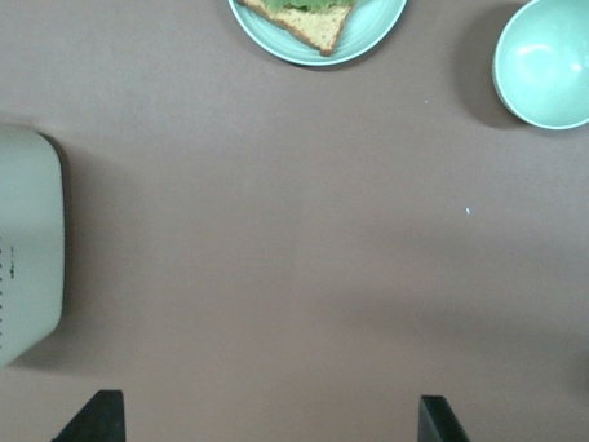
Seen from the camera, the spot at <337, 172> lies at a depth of fifty-eight centimetres.
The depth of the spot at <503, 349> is sixty centimetres.
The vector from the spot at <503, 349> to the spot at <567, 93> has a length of thirty centimetres.
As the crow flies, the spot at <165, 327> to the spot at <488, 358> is forty centimetres.
